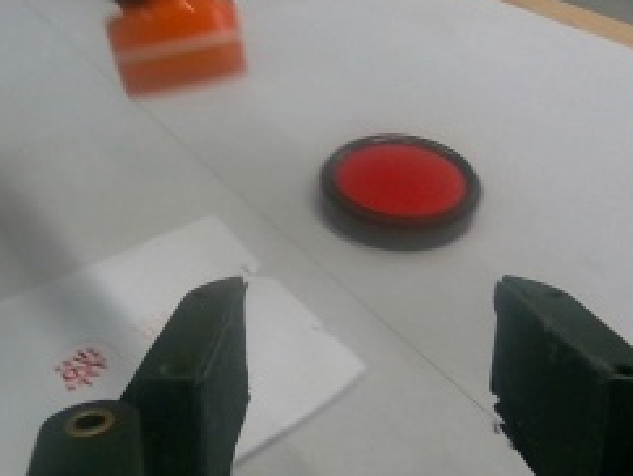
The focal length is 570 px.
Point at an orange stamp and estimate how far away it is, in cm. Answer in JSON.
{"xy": [173, 35], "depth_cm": 10.6}
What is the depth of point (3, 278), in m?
0.21
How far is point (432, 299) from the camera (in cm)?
20.9
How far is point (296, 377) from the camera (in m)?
0.18
